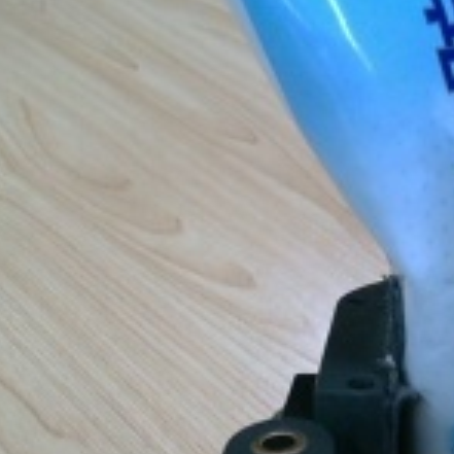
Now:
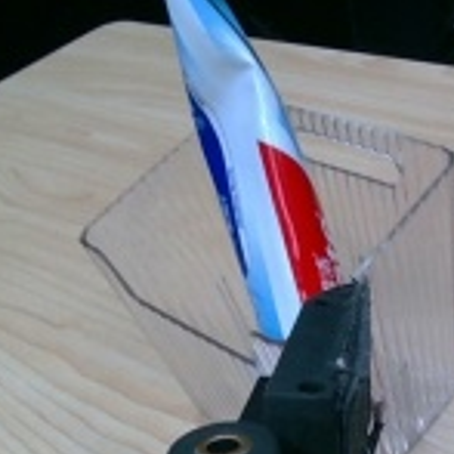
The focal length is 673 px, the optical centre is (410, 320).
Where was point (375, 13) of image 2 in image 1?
out of view
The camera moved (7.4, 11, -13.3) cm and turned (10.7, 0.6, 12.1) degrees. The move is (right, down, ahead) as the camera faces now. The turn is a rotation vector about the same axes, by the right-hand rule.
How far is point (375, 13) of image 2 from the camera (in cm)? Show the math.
Match in image 1: out of view, so can't triangulate
Depth by eye ≈ 164.5 cm
